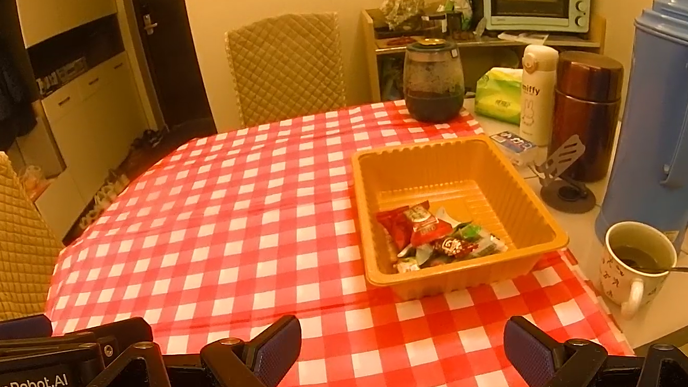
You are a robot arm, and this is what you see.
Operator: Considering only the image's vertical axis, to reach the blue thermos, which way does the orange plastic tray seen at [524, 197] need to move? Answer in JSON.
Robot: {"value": "up"}
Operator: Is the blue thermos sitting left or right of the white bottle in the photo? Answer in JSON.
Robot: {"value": "right"}
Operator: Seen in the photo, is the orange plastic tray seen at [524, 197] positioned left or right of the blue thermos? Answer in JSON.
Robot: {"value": "left"}
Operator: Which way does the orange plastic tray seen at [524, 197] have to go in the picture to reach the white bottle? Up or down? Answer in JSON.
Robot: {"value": "up"}
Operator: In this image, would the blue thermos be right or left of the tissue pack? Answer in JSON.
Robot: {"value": "right"}
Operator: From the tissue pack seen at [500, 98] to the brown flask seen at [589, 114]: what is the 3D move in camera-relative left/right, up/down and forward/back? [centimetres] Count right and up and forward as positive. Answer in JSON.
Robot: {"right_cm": 7.7, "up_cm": -9.9, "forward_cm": -24.2}
